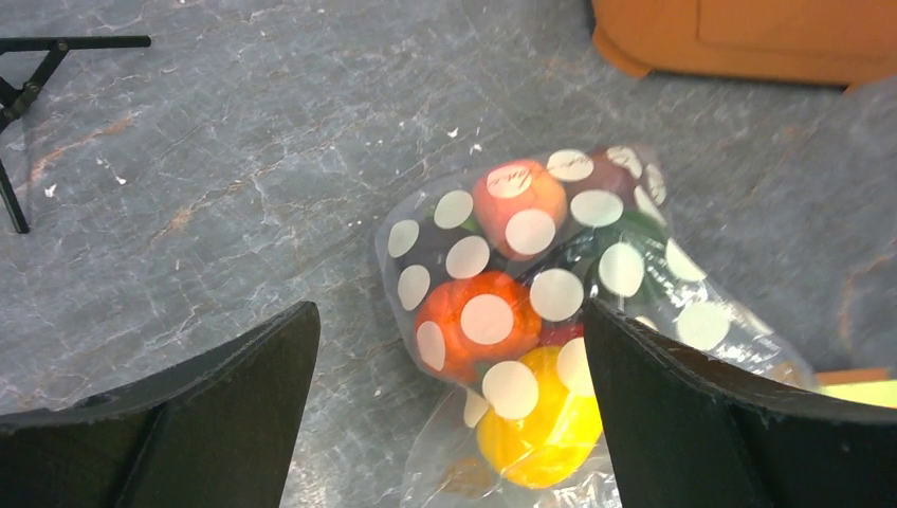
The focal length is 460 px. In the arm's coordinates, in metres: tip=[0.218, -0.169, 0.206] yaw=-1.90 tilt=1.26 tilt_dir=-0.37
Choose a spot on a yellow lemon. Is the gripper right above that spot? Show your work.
Yellow lemon: pixel (536, 428)
Where the gripper would land: (421, 368)
Gap right in the picture ≈ 0.056 m
Gap up in the picture ≈ -0.034 m
Picture right, in the arm's axes = (cos(yaw), sin(yaw)) = (cos(-1.90), sin(-1.90)) = (-0.323, -0.946)
Picture up, in the arm's axes = (-sin(yaw), cos(yaw)) = (0.946, -0.323)
Move = gap right * picture right + gap up * picture up = 0.056 * (-0.323, -0.946) + (-0.034) * (0.946, -0.323) = (-0.050, -0.042) m
Goal = tip + move = (0.218, -0.169) + (-0.050, -0.042) = (0.168, -0.211) m
Length of the move = sqrt((-0.050)^2 + (-0.042)^2) = 0.065 m
Lined up (within 0.02 m)? 0.065 >= 0.02, so no
